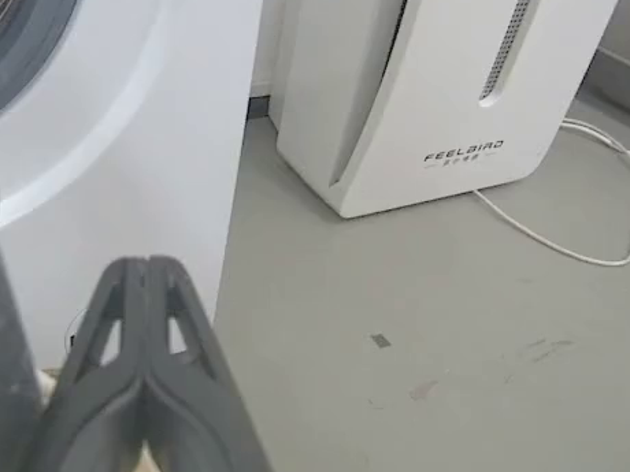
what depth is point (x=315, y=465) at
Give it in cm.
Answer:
68.3 cm.
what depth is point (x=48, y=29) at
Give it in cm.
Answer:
44.8 cm.
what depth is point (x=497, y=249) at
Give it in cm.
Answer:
103.6 cm.
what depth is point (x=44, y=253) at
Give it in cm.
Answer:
53.7 cm.
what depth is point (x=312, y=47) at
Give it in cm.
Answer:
97.8 cm.
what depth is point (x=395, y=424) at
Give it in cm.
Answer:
74.7 cm.
